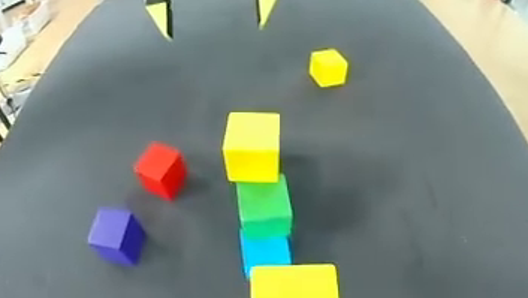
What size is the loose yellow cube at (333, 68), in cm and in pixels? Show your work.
Real size ~ 4.5 cm
Edges: (308, 68), (349, 68)
Apparent size = 349 - 308 = 41 px
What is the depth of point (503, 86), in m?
1.840
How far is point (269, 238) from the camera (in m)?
0.201
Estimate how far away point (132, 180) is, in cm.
25.3
